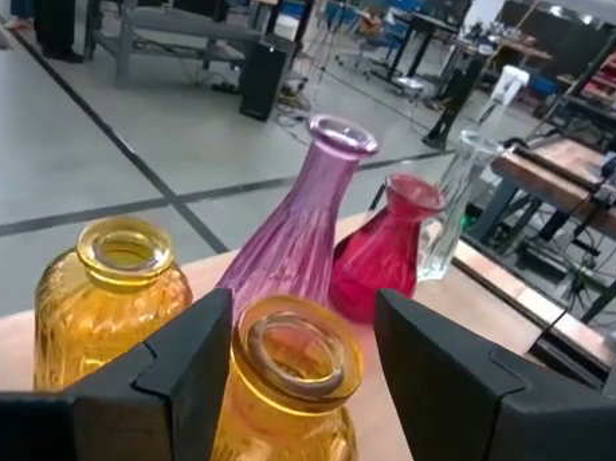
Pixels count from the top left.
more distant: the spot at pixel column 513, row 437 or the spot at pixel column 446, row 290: spot at pixel column 446, row 290
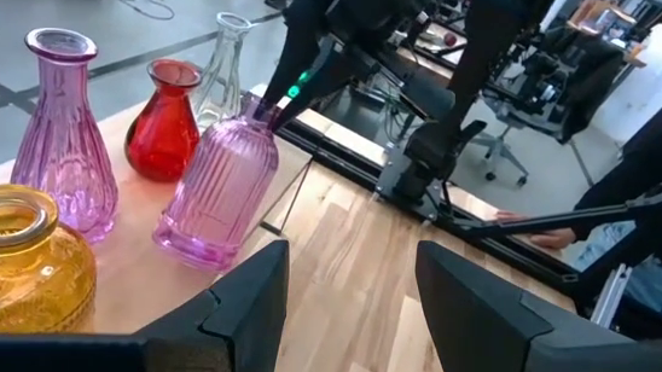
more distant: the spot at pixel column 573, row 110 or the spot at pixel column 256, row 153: spot at pixel column 573, row 110
